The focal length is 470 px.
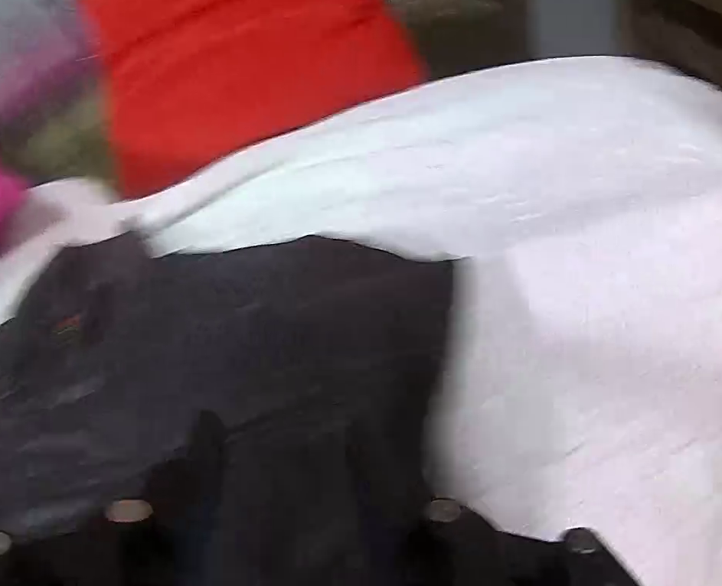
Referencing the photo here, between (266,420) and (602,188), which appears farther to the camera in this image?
(602,188)

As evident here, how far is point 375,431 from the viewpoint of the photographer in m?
0.164

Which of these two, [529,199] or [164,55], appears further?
[164,55]

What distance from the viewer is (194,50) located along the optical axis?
0.499 m

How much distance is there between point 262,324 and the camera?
0.220 m

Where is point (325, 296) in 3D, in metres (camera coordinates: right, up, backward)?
(-0.016, -0.002, -0.220)

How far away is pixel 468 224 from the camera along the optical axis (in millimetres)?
269

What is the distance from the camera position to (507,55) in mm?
696

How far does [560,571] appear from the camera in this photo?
2.76 inches

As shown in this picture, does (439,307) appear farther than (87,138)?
No

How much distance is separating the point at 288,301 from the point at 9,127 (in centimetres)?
84.8

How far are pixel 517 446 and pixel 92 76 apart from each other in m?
0.832

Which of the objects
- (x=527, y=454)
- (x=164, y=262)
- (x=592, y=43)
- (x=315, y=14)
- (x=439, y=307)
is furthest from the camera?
(x=592, y=43)

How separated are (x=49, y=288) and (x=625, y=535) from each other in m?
0.443

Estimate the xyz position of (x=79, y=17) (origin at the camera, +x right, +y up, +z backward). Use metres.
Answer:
(-0.437, 0.462, -0.569)

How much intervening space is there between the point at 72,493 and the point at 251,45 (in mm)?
500

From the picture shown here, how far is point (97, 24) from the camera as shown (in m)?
0.539

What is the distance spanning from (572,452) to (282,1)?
1.780ft

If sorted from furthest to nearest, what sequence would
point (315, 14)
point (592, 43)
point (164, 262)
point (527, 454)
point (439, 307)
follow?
point (592, 43), point (315, 14), point (164, 262), point (439, 307), point (527, 454)

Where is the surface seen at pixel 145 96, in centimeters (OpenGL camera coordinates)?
(-26.6, 25.6, -51.8)

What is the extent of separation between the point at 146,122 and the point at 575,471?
0.572 meters

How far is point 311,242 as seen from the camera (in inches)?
10.14

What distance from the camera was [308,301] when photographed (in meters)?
0.221
